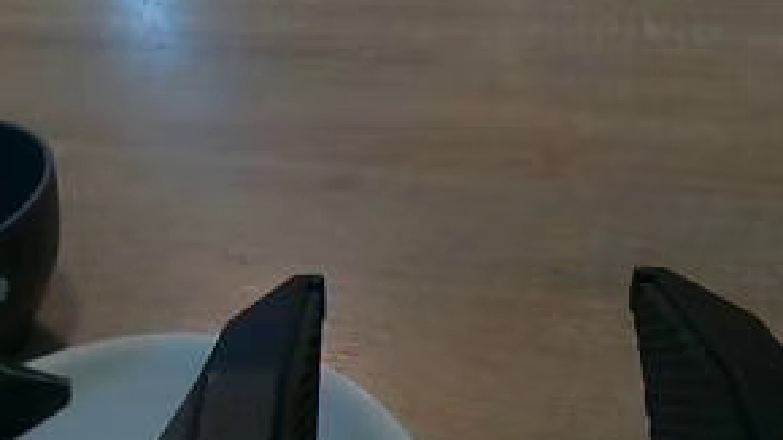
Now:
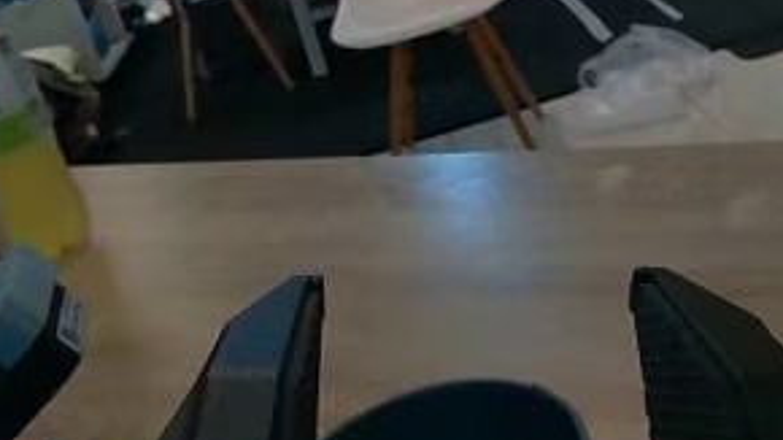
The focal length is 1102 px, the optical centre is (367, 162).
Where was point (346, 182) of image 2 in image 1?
out of view
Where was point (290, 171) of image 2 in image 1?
out of view
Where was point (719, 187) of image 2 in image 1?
out of view
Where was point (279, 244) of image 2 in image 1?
out of view
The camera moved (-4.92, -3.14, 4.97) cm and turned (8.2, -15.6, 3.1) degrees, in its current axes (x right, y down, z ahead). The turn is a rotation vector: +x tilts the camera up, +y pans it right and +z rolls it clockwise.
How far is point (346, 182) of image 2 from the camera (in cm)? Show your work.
Same point in image 1: out of view, so can't triangulate
Depth ≈ 68.0 cm
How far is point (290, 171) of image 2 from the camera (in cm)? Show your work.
Same point in image 1: out of view, so can't triangulate
Depth ≈ 72.4 cm
